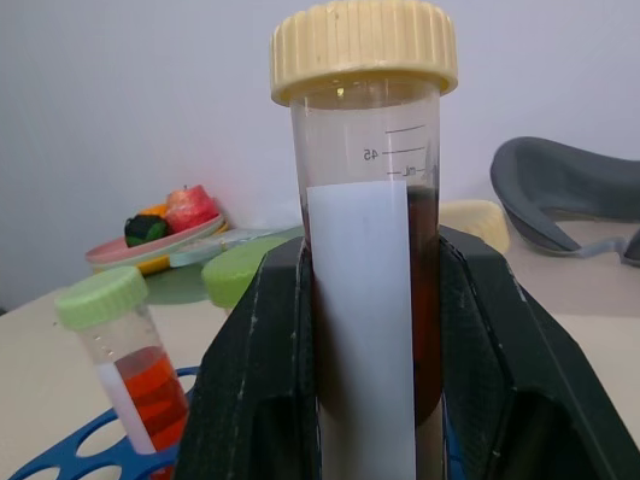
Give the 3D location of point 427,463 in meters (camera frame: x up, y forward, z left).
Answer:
(-0.039, 0.084, -0.019)

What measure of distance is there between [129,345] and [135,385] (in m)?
0.02

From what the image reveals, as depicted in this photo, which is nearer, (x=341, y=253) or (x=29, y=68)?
(x=341, y=253)

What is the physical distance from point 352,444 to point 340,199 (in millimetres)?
41

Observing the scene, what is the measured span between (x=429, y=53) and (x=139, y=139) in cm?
78.0

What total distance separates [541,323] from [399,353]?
22mm

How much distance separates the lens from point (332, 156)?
7.5 centimetres

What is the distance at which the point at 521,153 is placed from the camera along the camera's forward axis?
393 mm

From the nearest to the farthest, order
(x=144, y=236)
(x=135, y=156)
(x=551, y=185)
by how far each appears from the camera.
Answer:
(x=551, y=185)
(x=144, y=236)
(x=135, y=156)

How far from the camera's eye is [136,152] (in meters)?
0.79

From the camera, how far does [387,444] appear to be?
0.08 meters

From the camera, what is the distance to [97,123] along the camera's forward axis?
0.81m

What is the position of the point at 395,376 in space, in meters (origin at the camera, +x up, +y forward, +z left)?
(-0.022, 0.076, -0.012)

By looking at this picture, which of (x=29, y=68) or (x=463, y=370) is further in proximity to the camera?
(x=29, y=68)

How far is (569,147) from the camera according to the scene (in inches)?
15.78

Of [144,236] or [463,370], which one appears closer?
[463,370]

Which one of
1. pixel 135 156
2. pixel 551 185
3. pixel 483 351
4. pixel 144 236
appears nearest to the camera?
pixel 483 351

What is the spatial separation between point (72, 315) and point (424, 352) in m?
0.14

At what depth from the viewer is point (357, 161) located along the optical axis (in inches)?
2.90

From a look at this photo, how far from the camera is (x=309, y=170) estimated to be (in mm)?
79

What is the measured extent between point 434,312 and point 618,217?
0.36 m

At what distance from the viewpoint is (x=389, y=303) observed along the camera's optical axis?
74 mm

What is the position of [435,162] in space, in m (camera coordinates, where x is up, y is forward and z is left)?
(0.013, 0.081, -0.020)
